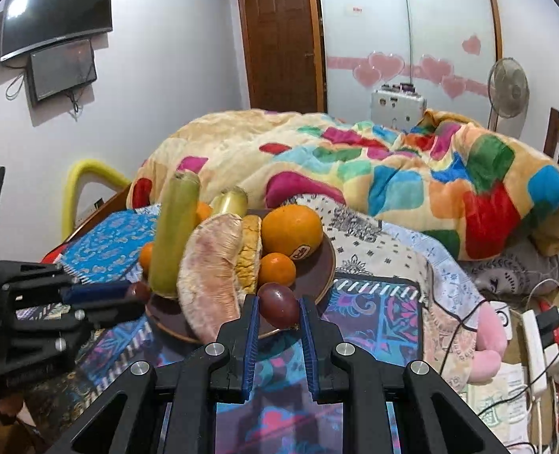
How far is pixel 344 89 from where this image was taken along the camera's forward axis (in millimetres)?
1711

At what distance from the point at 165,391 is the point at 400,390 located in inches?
2.96

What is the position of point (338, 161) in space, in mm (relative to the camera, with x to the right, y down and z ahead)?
(143, -159, 568)

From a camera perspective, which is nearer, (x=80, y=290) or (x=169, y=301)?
(x=80, y=290)

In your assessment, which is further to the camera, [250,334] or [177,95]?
[177,95]

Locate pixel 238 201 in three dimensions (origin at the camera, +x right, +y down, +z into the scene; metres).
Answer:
(-0.041, -0.025, 0.240)

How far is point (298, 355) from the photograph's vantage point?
0.166 meters

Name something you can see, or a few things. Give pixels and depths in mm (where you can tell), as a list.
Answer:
- colourful blanket (402, 171): 500 mm
- big orange (293, 231): 219 mm
- fan (508, 87)

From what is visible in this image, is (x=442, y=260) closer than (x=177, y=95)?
Yes

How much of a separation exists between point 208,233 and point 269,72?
9.017 feet

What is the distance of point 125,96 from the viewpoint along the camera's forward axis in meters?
1.169

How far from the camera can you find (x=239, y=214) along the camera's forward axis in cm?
23.5

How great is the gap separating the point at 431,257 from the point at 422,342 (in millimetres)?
268

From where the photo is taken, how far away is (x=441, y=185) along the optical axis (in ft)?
1.421

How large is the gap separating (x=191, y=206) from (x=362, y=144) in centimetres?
75.9

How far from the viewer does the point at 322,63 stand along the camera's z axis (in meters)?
1.604

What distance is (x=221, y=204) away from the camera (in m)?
0.233

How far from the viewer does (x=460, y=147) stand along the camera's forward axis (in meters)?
0.511
